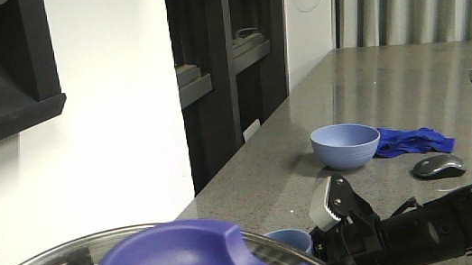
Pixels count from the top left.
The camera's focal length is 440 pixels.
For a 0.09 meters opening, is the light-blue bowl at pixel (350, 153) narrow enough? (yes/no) no
